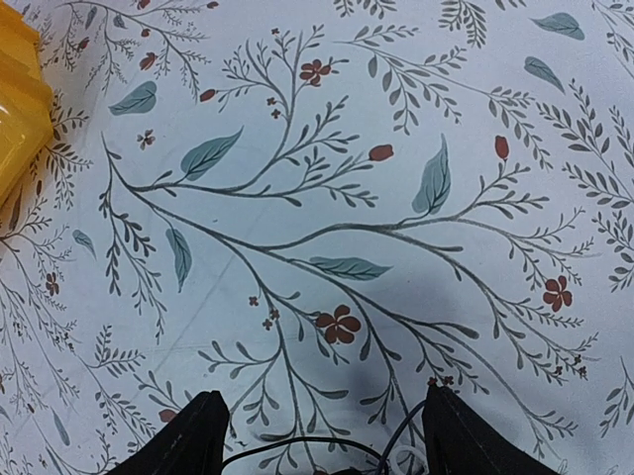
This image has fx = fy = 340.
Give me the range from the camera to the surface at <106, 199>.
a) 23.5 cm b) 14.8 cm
b
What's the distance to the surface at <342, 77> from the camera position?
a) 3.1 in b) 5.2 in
b
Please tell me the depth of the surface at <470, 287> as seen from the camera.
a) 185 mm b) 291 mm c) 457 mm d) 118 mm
d
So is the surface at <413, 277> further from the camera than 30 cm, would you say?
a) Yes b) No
b
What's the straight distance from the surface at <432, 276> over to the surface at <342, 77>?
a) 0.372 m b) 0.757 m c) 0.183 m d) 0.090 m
d
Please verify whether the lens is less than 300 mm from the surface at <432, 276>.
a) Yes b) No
a
